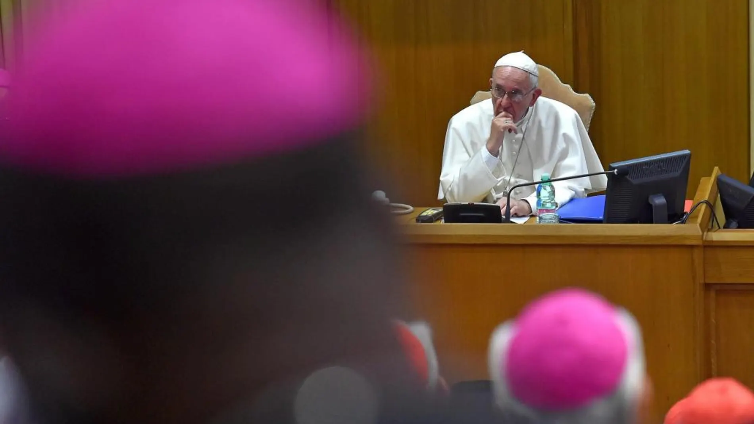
[request] Depth of the computer monitor at x=648, y=189 from the viewer, in m?
[reply] ~4.64 m
[request] Tell me the distance from the camera to the point at x=135, y=135. [m]
[reply] ~2.01 m
[request] Give me the range from the camera to the point at x=364, y=349. [m]
[reply] ~2.05 m
[request] Can you measure the computer monitor at x=648, y=189 to the microphone at x=614, y=172, in m?
[reply] ~0.18 m
[request] Which of the point at x=57, y=165 and the microphone at x=614, y=172 is at the front, depth-wise?
[reply] The point at x=57, y=165
[request] what is distance of the point at x=185, y=29 to the camera
[m]
[reply] ~2.02 m
